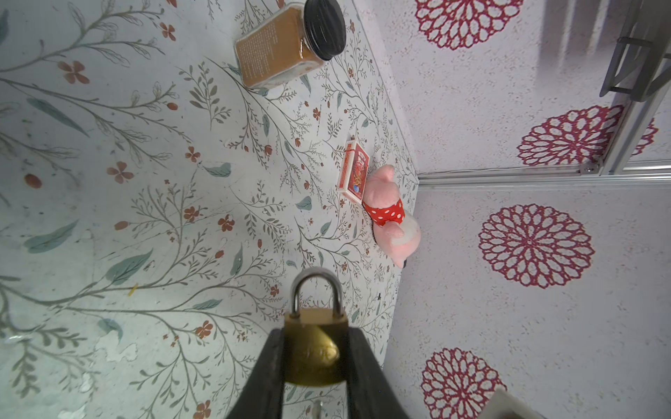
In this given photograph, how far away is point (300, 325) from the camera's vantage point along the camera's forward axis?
0.084 metres

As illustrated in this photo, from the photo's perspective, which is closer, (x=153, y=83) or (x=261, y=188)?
(x=153, y=83)

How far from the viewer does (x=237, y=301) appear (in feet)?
0.823

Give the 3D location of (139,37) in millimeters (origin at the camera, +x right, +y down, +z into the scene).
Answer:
(-133, -121, 178)

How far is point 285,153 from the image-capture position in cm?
29.8

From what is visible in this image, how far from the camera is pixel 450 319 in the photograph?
593 millimetres

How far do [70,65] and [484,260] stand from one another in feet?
2.586

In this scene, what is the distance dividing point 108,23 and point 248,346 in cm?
29.3

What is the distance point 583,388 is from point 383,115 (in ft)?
2.037

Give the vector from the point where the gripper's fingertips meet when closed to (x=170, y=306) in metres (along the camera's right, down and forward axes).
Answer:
(-0.123, 0.028, 0.106)

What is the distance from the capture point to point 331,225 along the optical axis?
382mm

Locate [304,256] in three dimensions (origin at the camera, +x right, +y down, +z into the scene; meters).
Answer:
(-0.017, 0.064, 0.332)

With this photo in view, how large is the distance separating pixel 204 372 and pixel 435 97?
2.160 feet

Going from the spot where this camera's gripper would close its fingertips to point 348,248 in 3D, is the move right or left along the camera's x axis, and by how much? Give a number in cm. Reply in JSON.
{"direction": "right", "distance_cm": 6.0}

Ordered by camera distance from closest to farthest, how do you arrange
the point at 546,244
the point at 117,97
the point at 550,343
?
the point at 117,97 < the point at 550,343 < the point at 546,244

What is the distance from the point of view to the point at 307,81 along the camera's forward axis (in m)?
0.327

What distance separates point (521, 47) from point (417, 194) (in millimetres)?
447

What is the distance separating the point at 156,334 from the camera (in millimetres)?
193

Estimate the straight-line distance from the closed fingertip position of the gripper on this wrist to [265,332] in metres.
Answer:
0.216

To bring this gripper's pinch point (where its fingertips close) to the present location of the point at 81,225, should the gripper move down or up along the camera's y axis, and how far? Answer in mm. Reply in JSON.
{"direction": "up", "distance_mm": 40}

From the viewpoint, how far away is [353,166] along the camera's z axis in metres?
0.394

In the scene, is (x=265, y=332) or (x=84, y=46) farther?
(x=265, y=332)

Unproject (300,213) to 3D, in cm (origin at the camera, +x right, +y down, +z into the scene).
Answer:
(-2.1, 0.8, 32.3)

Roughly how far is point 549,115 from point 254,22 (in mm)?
627

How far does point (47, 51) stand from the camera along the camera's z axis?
0.468 feet

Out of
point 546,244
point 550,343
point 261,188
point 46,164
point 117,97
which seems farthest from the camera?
point 546,244
